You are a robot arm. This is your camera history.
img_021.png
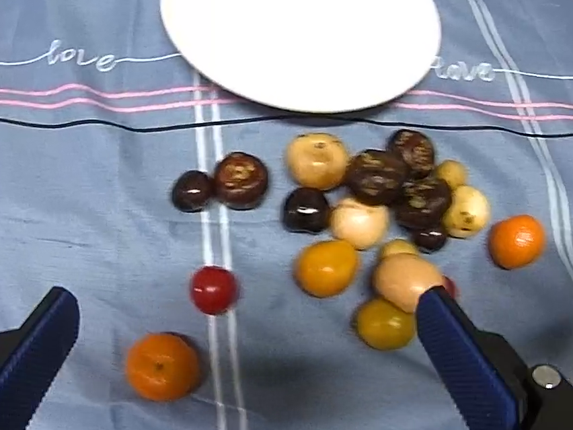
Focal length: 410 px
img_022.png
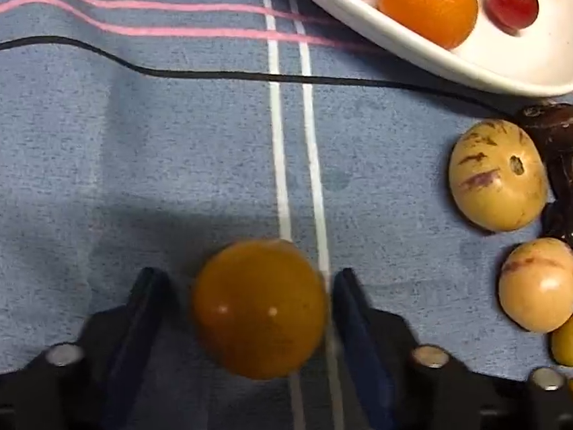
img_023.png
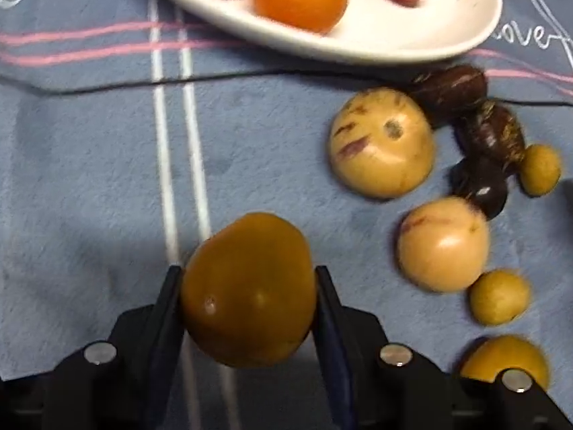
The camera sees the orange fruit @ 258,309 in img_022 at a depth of 3.8 inches.
